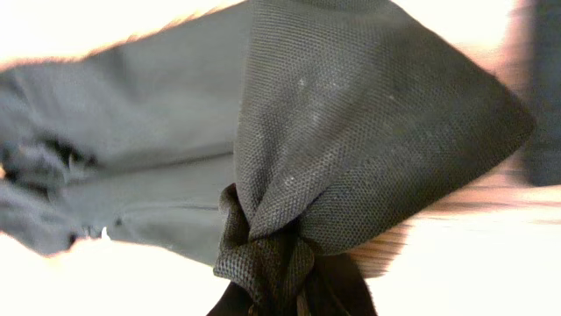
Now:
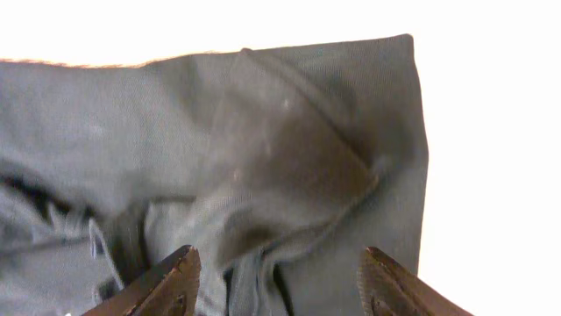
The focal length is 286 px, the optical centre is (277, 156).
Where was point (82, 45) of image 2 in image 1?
[71, 39]
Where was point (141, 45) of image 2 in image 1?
[100, 35]
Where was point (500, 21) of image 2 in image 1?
out of view
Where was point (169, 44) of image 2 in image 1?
[114, 32]
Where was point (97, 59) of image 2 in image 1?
[81, 49]
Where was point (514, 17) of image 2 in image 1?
out of view
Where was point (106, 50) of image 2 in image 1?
[84, 42]
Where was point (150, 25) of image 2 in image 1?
[101, 19]
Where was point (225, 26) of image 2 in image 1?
[142, 13]
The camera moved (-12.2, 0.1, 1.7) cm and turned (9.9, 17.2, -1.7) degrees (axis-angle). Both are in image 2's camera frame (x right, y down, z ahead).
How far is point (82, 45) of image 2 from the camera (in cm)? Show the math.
Match in image 1: (71, 39)
Lens distortion: small
With the camera's turn undone = (71, 39) rotated by (-9.9, -17.2, 1.7) degrees = (-74, 57)
Disparity in x = -74 − 82 = -156 px
Pixels from centre = -74 − 277 = -351 px
Depth = (focal length × move right − pixels from centre × move ahead) ÷ disparity = (286 × (-12.2) − (-351) × 1.7) ÷ (-156) = (-3489.2 − (-596.7)) ÷ (-156) = -2892.5 ÷ (-156) = 18.5 cm
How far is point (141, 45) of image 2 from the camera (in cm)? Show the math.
Match in image 1: (100, 35)
Lens distortion: small
With the camera's turn undone = (100, 35) rotated by (-9.9, -17.2, 1.7) degrees = (-27, 58)
Disparity in x = -27 − 141 = -168 px
Pixels from centre = -27 − 277 = -304 px
Depth = (focal length × move right − pixels from centre × move ahead) ÷ disparity = (286 × (-12.2) − (-304) × 1.7) ÷ (-168) = (-3489.2 − (-516.8)) ÷ (-168) = -2972.4 ÷ (-168) = 17.7 cm
